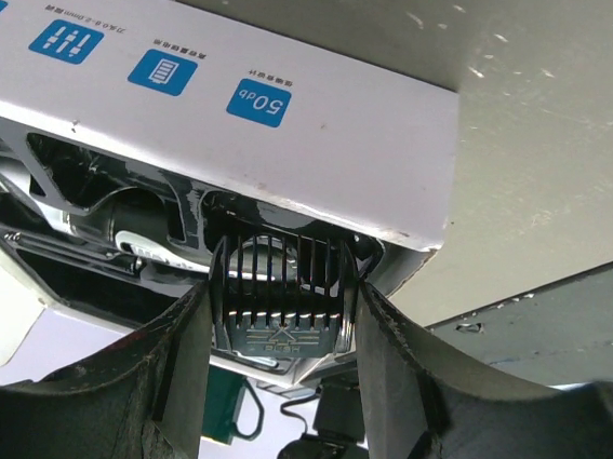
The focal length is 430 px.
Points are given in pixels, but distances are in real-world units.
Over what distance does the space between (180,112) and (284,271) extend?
6.3cm

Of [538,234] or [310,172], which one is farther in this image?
[538,234]

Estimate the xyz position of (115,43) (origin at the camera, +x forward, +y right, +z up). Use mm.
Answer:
(122, -56, 54)

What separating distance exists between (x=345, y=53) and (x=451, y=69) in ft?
0.111

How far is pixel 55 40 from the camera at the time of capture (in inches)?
4.66

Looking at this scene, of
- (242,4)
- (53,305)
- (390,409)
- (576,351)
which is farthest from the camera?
(53,305)

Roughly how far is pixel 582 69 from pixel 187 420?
0.463 feet

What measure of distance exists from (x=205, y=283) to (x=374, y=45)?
3.65 inches

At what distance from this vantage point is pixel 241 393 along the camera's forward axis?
55.8cm

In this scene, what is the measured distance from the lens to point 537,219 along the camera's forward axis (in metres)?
0.184

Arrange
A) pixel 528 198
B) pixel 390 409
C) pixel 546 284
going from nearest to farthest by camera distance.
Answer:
pixel 390 409
pixel 528 198
pixel 546 284

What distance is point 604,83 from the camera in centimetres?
12.5

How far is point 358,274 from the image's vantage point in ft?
0.469

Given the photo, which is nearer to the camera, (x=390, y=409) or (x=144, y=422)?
(x=144, y=422)

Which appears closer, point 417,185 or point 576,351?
point 417,185

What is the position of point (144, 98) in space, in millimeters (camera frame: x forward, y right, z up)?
(114, -44, 36)

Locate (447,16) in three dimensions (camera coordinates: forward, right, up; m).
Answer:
(0.120, 0.040, 0.060)

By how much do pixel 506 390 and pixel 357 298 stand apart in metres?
0.075

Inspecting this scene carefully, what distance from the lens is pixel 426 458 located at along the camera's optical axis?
6.6 centimetres

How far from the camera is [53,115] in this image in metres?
0.106

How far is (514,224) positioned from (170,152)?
0.154m

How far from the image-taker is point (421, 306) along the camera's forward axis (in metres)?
0.292

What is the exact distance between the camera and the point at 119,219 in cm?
18.9
